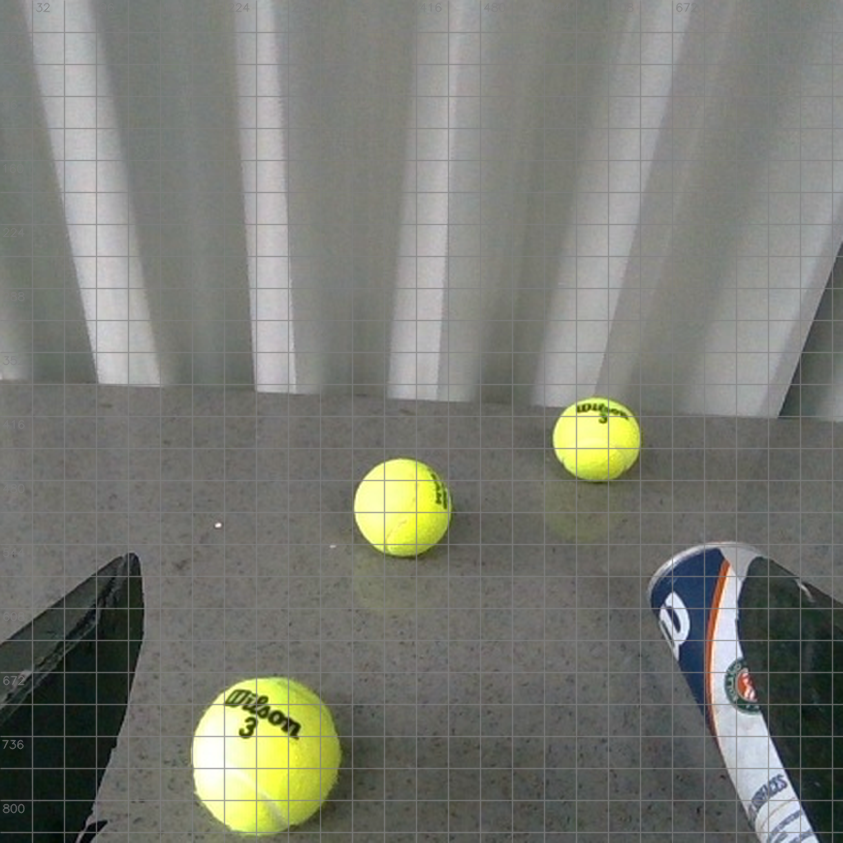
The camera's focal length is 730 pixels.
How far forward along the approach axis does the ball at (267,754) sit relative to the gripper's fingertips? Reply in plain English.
12.4 centimetres from the fingertips.
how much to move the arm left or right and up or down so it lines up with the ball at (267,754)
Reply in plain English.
Move 5.2 centimetres to the left and 20.7 centimetres down.
